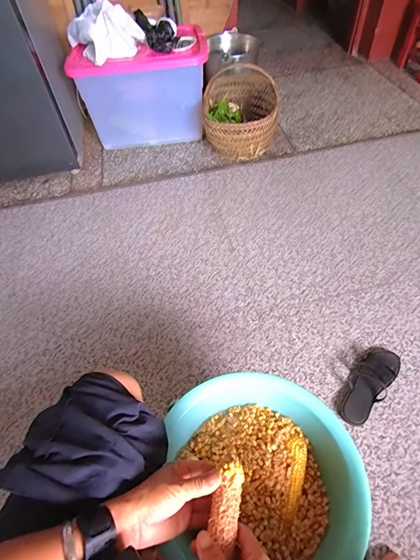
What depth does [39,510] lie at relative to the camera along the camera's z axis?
16.51 inches

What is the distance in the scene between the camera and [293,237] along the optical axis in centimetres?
123.5

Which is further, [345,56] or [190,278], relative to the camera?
[345,56]

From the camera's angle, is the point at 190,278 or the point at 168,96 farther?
the point at 168,96

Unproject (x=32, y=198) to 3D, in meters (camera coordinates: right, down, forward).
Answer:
(-0.785, -0.360, 1.470)

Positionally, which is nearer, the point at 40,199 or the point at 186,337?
the point at 186,337

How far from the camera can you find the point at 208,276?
1146mm

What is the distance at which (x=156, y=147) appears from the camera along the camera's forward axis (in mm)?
1647

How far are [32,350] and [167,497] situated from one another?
771mm

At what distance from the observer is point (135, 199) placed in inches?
55.76

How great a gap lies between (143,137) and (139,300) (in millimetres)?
993

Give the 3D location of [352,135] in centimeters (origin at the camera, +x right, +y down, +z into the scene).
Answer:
(69.6, -70.5, 162.4)

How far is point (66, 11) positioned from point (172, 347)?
5.221ft

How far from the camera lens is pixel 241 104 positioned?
1.70 meters

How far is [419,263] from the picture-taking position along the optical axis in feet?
3.70

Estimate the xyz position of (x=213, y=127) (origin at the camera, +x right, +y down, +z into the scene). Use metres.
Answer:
(0.015, -0.642, 1.400)

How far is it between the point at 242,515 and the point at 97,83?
1.61 m

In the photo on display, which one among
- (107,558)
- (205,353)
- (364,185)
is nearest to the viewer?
(107,558)

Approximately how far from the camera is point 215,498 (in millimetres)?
411

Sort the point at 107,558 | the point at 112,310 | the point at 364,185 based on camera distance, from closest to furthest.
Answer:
1. the point at 107,558
2. the point at 112,310
3. the point at 364,185

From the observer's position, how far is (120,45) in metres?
1.39

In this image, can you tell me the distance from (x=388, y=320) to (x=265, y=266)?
418 mm

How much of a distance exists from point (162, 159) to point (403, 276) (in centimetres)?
115.3
